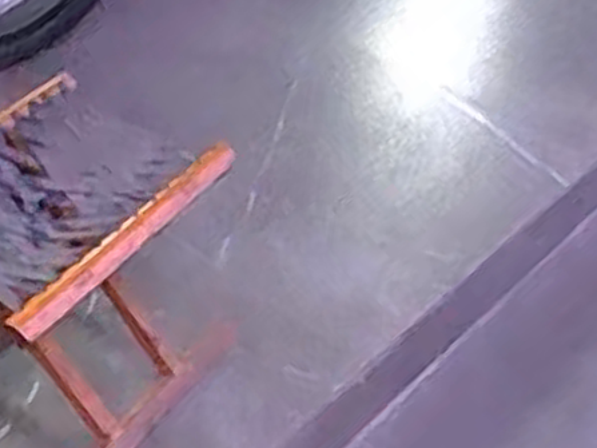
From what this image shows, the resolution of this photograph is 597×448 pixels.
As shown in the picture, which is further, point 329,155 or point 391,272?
point 329,155

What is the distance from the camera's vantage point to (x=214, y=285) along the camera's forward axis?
4.022 feet

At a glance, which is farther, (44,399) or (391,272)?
(391,272)

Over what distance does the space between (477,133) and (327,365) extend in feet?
1.90

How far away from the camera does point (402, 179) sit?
1.46 metres

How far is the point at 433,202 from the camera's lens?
1416mm

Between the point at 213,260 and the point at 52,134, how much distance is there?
35.0 centimetres

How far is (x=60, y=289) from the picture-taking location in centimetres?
80.7

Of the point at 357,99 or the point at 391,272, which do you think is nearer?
the point at 391,272

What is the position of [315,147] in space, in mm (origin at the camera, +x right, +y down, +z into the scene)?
(27, -118, 1479)

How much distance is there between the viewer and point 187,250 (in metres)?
1.26

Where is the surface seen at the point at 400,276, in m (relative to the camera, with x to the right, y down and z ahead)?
(0.136, 0.070, 1.282)

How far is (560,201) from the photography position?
1.45m

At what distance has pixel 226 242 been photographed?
4.277 ft

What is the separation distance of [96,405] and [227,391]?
15.2 centimetres

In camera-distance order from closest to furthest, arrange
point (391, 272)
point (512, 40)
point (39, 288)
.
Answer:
1. point (39, 288)
2. point (391, 272)
3. point (512, 40)

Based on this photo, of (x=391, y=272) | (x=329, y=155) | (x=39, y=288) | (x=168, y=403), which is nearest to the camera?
(x=39, y=288)

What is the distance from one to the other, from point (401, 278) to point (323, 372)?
213 mm

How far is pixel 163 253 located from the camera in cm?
124.2

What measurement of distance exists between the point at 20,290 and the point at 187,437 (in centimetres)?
30.5

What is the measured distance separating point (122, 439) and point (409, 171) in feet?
2.19

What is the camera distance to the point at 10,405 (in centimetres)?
105.2

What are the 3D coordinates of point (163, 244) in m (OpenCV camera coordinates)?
(-0.180, 0.027, 1.259)
